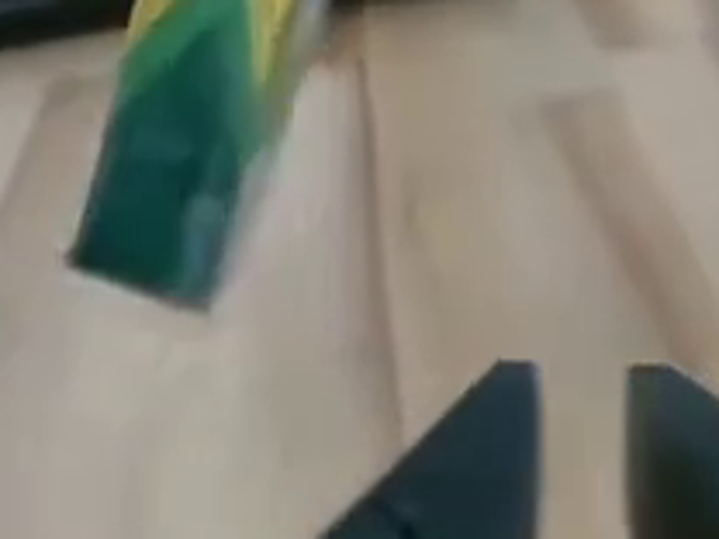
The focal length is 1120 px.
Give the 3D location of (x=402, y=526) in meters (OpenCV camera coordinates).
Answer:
(0.003, 0.016, 0.071)

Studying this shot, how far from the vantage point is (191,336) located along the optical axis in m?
0.34

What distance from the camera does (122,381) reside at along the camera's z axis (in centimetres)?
33.2

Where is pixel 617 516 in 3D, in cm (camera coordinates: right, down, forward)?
(6.1, 5.8, 26.0)

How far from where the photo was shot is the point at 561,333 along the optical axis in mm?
313

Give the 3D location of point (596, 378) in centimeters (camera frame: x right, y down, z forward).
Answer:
(6.4, 2.9, 29.6)

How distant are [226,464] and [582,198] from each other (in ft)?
0.47

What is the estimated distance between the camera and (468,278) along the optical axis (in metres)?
0.34

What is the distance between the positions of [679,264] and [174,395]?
15.1cm

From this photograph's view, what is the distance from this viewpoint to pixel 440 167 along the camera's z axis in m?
0.39

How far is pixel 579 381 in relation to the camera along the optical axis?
297mm

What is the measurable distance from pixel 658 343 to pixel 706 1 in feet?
0.72

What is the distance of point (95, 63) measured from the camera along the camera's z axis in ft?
1.67

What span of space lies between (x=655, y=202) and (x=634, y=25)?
0.13m

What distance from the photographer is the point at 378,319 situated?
13.10 inches

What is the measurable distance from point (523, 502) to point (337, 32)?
1.430 feet

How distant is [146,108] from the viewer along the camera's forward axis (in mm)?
190
